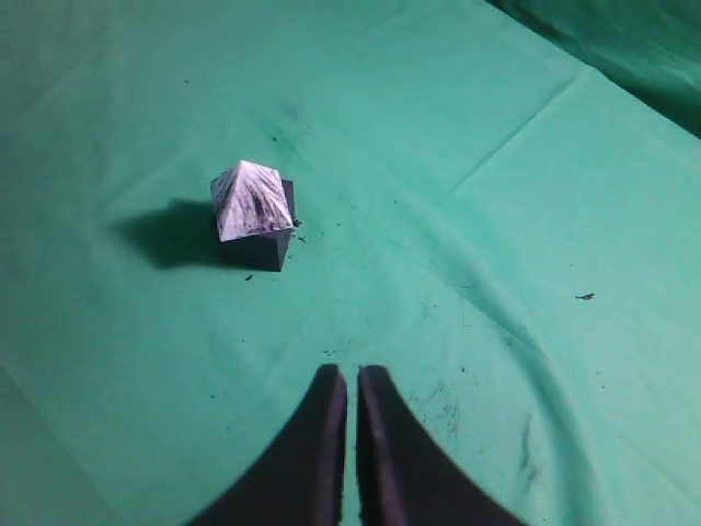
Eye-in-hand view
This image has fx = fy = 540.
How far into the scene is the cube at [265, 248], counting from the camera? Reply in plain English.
Along the camera's viewing axis, the cube at [265, 248] is 464 millimeters out.
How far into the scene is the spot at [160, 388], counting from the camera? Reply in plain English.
Along the camera's viewing axis, the spot at [160, 388] is 435 millimeters out.
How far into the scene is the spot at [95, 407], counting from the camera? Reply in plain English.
Along the camera's viewing axis, the spot at [95, 407] is 425 millimeters out.
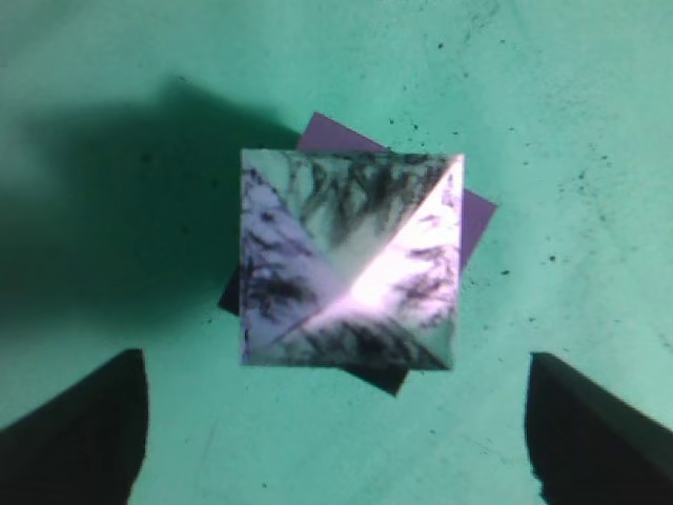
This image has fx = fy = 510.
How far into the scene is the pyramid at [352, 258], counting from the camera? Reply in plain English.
Along the camera's viewing axis, the pyramid at [352, 258] is 118 millimeters out.
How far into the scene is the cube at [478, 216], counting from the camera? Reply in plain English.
Along the camera's viewing axis, the cube at [478, 216] is 147 millimeters out.
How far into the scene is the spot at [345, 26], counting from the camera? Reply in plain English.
Along the camera's viewing axis, the spot at [345, 26] is 207 millimeters out.
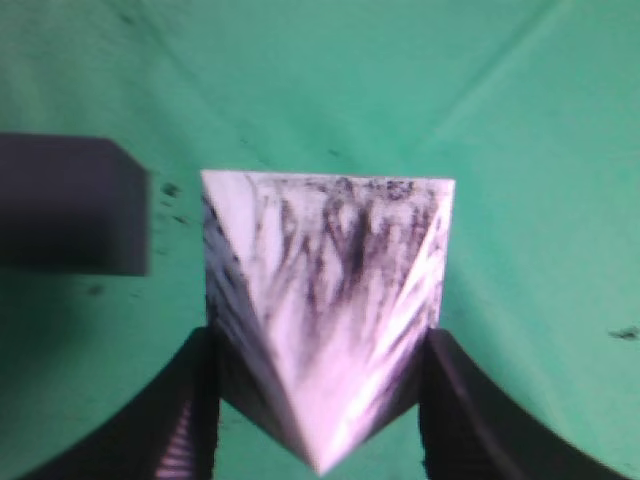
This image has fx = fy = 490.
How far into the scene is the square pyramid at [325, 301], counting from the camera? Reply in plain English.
Along the camera's viewing axis, the square pyramid at [325, 301] is 95 millimeters out.
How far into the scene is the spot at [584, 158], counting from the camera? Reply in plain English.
Along the camera's viewing axis, the spot at [584, 158] is 317 millimeters out.
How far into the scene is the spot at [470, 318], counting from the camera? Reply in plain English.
Along the camera's viewing axis, the spot at [470, 318] is 295 millimeters out.
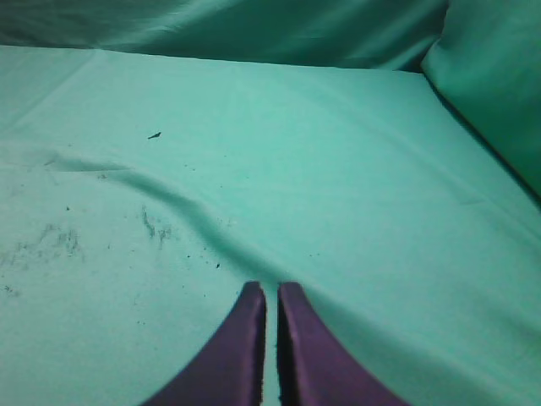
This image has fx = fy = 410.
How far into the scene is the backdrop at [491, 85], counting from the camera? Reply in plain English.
Along the camera's viewing axis, the backdrop at [491, 85] is 447 millimeters out.
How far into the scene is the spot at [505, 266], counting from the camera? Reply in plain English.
Along the camera's viewing axis, the spot at [505, 266] is 313 millimeters out.
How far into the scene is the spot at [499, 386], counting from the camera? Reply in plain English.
Along the camera's viewing axis, the spot at [499, 386] is 237 millimeters out.
